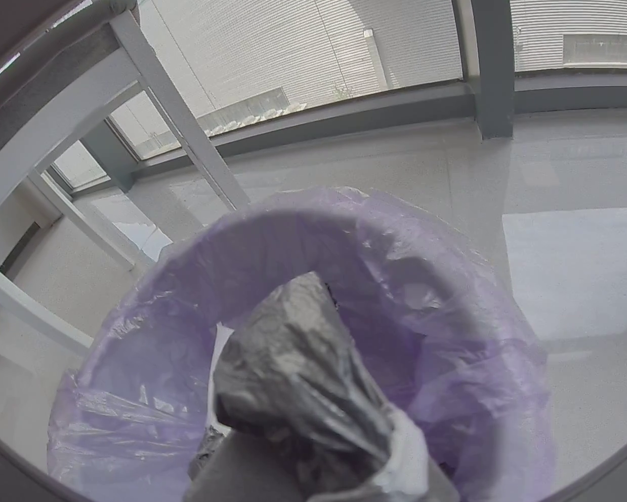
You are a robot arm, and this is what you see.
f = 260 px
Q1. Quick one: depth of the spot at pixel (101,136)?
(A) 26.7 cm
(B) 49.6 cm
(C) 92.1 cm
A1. (C) 92.1 cm

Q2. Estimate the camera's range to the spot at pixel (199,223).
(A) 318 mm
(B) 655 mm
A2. (B) 655 mm

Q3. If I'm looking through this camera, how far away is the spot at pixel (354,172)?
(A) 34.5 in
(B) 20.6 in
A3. (B) 20.6 in

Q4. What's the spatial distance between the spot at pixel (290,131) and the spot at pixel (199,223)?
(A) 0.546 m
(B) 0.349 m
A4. (B) 0.349 m

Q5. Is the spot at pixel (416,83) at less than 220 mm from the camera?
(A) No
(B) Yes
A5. (A) No

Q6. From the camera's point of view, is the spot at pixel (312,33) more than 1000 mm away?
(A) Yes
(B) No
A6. (B) No

